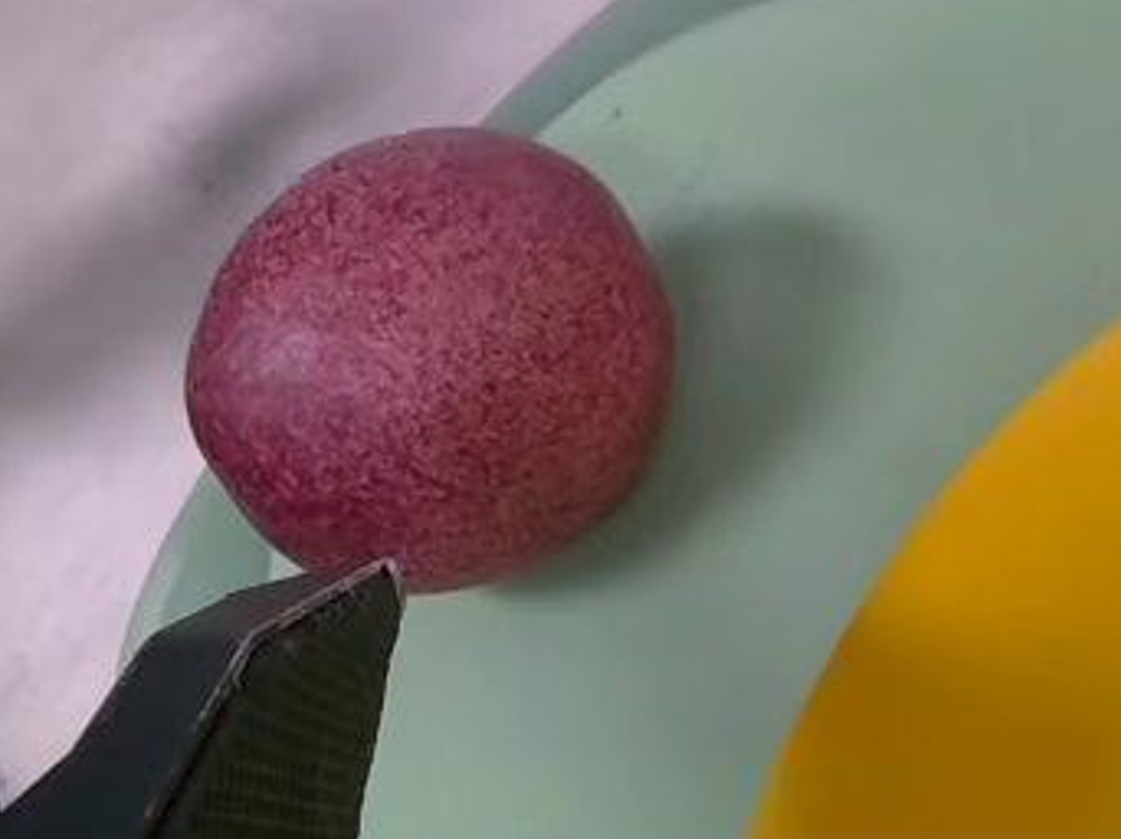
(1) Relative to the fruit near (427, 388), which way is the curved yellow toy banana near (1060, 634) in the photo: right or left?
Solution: right
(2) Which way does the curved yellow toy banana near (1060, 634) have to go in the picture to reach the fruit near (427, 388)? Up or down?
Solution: up
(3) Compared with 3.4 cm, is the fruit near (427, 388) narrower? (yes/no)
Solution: no
